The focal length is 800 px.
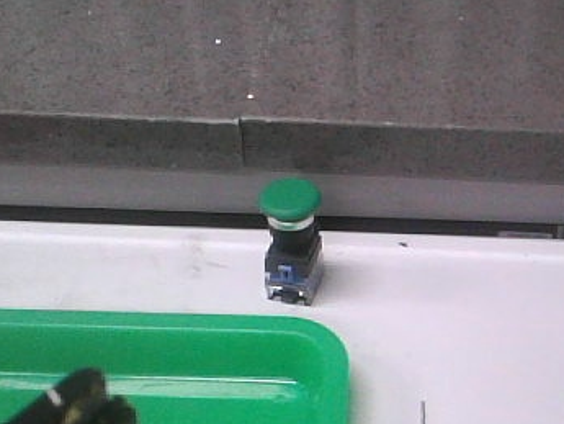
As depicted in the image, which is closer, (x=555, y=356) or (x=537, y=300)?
(x=555, y=356)

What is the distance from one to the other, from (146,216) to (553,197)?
293 millimetres

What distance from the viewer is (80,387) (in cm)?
10.8

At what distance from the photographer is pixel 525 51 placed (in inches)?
23.13

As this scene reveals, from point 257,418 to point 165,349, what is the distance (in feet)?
0.219

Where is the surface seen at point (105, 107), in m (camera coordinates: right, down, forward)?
(-0.115, -0.069, 0.546)

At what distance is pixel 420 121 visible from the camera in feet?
1.691

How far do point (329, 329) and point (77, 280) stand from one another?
0.620 ft

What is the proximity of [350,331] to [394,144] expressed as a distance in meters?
0.124

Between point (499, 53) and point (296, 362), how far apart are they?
28.4 centimetres

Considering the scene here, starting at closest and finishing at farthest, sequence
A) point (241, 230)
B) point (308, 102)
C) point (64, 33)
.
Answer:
point (308, 102) < point (241, 230) < point (64, 33)

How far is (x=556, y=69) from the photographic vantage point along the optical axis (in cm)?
56.2

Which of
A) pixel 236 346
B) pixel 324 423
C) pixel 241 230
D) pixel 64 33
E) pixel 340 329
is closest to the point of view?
pixel 324 423

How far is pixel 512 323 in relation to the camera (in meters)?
0.496

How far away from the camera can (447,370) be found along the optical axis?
0.470 m

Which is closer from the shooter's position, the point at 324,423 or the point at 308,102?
the point at 324,423

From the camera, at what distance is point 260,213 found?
23.34 inches

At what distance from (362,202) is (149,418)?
20.9 cm

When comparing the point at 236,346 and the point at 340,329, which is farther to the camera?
the point at 340,329

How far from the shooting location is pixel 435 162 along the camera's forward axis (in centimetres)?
52.5

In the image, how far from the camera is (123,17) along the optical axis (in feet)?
2.157

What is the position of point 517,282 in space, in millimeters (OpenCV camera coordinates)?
(157, 47, 526)

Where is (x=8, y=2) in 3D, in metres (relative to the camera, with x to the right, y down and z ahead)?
(-0.220, -0.171, 0.688)
